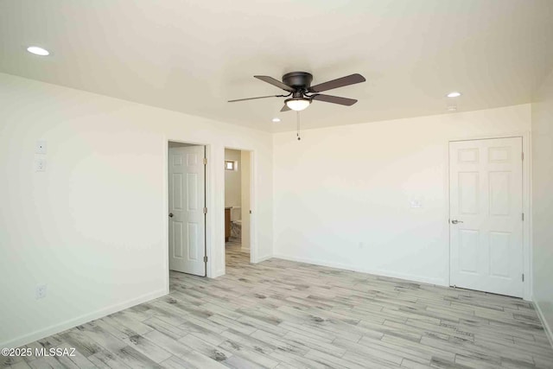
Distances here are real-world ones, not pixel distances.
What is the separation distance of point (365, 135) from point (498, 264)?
2.61 m

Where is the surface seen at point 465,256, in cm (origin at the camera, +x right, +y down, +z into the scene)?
(268, 102, 423)

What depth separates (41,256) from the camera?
2930 millimetres

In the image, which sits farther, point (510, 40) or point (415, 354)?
point (415, 354)

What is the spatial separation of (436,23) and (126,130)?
334 cm

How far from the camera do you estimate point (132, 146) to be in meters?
3.68

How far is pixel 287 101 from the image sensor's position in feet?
8.70

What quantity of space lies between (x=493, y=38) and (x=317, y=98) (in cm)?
134

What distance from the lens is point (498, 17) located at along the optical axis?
1.80m

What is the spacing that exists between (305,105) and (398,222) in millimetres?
2935

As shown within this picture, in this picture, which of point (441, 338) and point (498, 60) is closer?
point (498, 60)

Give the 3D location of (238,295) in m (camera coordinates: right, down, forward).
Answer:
(-0.51, 1.50, 4.04)

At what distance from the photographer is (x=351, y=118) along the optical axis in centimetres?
463

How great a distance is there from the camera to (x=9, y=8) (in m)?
1.68

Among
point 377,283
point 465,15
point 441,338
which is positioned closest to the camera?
point 465,15

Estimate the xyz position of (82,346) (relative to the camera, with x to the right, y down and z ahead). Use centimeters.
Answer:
(-180, 151, 277)

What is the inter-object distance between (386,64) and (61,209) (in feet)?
11.3

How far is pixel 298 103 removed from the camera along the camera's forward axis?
2629 mm

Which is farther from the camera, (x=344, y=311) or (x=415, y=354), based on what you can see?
(x=344, y=311)

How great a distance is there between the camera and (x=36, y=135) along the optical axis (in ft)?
9.46

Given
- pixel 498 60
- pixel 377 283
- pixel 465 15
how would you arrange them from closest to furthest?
1. pixel 465 15
2. pixel 498 60
3. pixel 377 283

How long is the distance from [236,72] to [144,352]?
264 cm

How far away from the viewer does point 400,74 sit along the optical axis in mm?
2744
